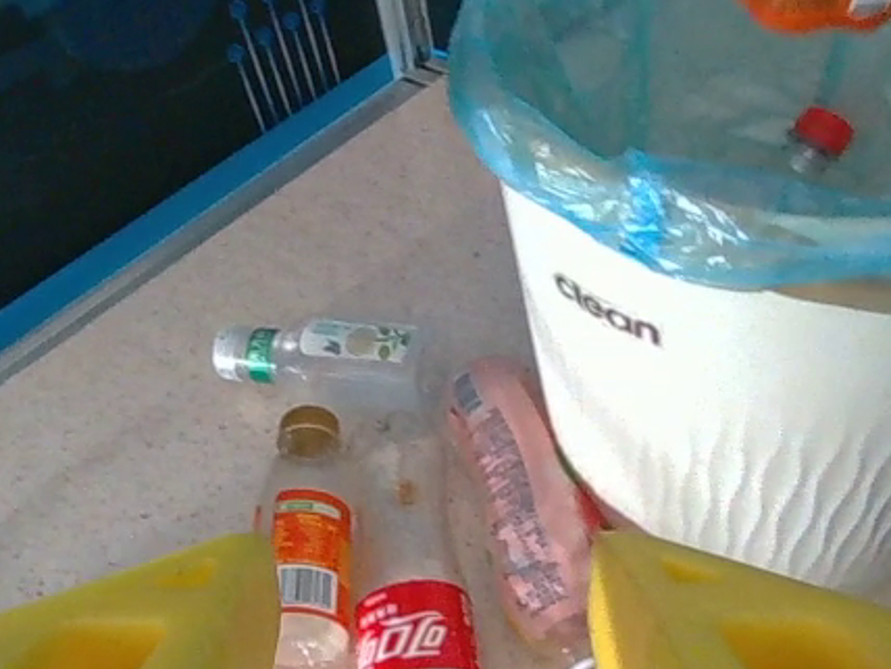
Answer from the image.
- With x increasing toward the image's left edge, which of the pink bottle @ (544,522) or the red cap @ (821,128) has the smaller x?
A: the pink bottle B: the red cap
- B: the red cap
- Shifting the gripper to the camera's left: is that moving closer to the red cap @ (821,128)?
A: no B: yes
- A: no
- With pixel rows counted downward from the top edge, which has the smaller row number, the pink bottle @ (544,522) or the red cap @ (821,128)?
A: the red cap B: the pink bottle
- A: the red cap
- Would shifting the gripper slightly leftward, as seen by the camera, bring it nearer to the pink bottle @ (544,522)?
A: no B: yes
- A: no
